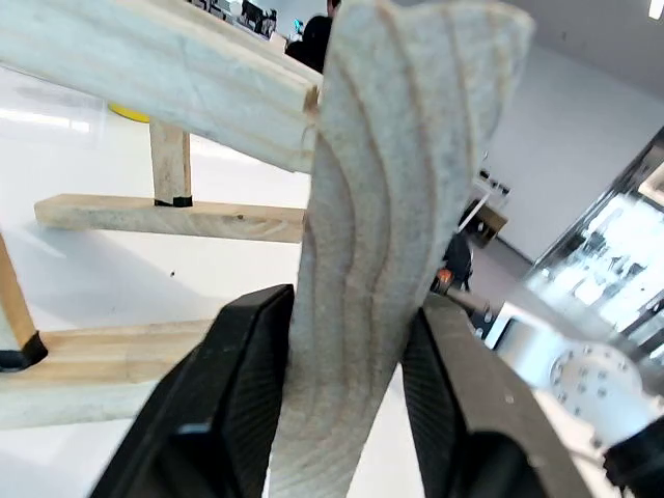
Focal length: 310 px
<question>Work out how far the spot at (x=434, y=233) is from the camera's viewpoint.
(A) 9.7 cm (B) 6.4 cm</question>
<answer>(B)</answer>
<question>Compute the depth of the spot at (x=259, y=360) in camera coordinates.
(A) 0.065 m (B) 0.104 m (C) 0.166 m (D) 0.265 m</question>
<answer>(A)</answer>
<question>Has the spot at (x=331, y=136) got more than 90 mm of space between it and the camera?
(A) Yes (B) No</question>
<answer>(B)</answer>
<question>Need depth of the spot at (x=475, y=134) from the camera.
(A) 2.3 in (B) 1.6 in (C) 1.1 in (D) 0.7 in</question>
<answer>(A)</answer>
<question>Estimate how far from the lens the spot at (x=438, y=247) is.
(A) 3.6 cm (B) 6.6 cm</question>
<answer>(B)</answer>
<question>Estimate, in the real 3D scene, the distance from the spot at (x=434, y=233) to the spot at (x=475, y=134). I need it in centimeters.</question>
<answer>2.0 cm</answer>
